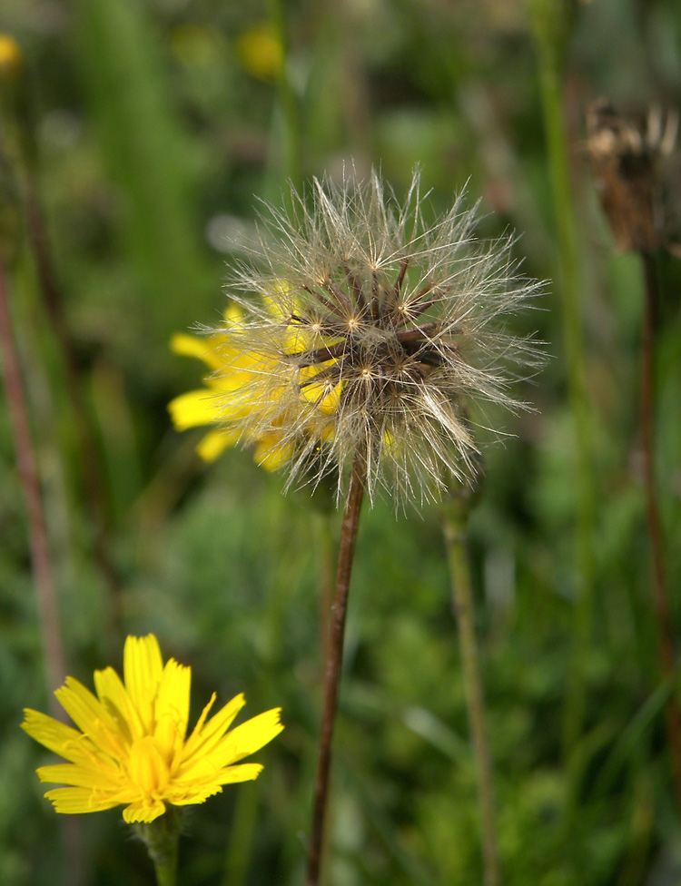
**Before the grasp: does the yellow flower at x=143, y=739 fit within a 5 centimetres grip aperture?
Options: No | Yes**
Yes

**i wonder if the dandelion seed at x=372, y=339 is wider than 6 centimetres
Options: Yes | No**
No

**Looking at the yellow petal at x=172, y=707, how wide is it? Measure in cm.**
0.4 centimetres

